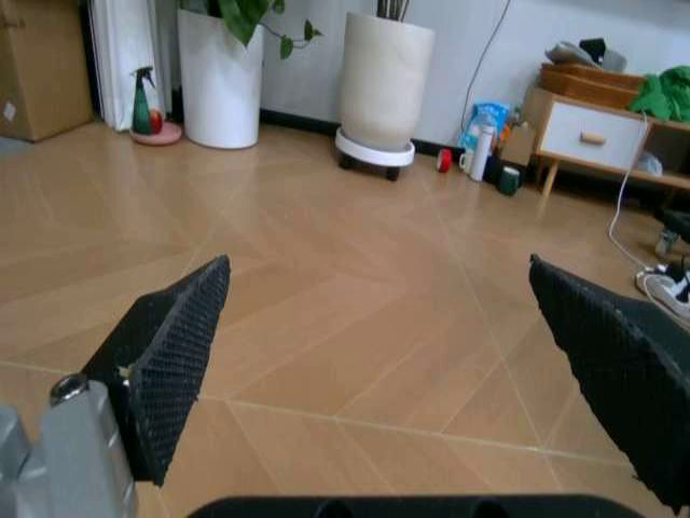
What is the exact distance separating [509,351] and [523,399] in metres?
0.129

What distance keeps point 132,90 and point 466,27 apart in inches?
66.81

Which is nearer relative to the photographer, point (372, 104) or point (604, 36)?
point (372, 104)

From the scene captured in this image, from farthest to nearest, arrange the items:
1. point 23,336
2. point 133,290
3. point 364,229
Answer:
1. point 364,229
2. point 133,290
3. point 23,336

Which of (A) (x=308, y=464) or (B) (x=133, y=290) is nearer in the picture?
(A) (x=308, y=464)

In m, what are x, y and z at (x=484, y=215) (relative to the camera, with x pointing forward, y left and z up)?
(1.540, -0.634, 0.153)

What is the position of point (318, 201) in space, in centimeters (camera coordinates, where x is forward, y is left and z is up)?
(136.2, 9.0, 17.6)

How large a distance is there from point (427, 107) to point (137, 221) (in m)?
1.609

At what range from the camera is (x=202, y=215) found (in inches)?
44.68

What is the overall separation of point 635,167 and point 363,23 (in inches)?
60.39

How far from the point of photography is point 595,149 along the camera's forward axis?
176.3cm

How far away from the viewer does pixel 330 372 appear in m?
0.742

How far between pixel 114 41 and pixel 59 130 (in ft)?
1.179

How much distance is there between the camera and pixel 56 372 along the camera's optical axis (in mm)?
630

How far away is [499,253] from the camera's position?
4.219 feet

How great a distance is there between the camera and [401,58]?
145.9 centimetres

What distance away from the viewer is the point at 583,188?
2.143m

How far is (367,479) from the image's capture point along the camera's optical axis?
0.590m

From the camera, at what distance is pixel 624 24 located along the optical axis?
6.109 ft

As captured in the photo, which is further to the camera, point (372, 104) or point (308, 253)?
point (372, 104)

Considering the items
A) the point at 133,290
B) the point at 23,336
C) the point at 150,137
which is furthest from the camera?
the point at 150,137

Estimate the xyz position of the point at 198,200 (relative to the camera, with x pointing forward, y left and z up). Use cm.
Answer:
(121.0, 49.8, 15.9)

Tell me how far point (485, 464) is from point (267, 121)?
72.42 inches
